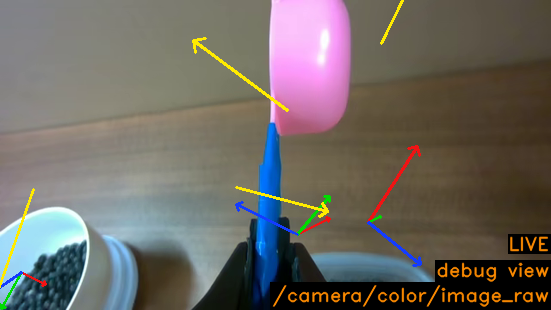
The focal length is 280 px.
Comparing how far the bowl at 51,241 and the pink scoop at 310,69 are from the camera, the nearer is the pink scoop.
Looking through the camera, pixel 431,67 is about 17 inches away.
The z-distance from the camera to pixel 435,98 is 16 inches.
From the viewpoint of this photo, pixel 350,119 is 17 inches away.
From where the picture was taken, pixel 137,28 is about 16 inches away.
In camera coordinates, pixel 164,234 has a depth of 15 inches.
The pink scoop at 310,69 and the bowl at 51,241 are 16 inches apart.
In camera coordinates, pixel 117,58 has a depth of 17 inches.
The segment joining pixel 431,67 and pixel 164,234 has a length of 18 inches.
